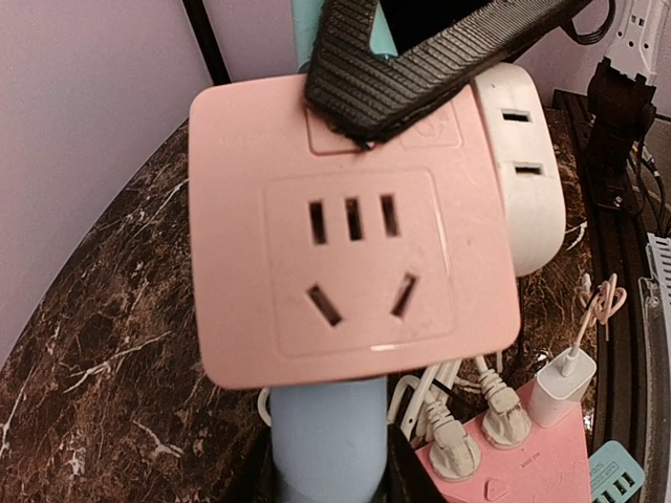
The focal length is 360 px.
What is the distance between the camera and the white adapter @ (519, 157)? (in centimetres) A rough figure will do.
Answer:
7 cm
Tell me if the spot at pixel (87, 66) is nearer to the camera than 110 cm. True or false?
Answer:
true
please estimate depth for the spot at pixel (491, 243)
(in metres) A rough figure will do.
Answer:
0.06 m
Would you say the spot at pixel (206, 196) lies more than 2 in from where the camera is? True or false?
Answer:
true
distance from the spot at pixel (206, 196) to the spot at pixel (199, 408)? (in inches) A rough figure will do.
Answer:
12 in
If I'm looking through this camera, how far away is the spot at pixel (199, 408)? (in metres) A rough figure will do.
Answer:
0.30 m
